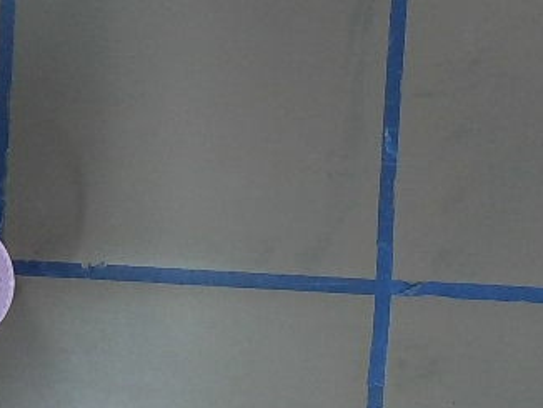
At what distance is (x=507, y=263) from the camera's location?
1.565 ft

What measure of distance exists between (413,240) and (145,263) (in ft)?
0.556

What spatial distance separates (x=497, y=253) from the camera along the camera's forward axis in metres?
0.478

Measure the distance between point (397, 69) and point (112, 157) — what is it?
18.6 centimetres

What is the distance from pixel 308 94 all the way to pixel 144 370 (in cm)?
20.3

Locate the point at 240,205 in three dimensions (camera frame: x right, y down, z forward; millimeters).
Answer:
(-19, 1, 490)

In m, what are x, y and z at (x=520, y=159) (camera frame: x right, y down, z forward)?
(0.154, -0.028, 0.479)

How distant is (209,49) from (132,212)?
11.2cm

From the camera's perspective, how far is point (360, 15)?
1.607 ft

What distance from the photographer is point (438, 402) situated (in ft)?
1.561

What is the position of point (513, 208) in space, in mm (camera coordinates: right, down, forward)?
(150, 3, 478)

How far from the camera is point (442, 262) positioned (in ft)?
1.574

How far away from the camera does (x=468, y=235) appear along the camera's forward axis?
1.573 ft

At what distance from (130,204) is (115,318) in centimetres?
7.4

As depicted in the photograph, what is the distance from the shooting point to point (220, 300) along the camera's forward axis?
19.21 inches

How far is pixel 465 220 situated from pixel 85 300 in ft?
0.802

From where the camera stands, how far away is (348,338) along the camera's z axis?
18.95 inches

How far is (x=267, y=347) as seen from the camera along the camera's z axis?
1.590 feet
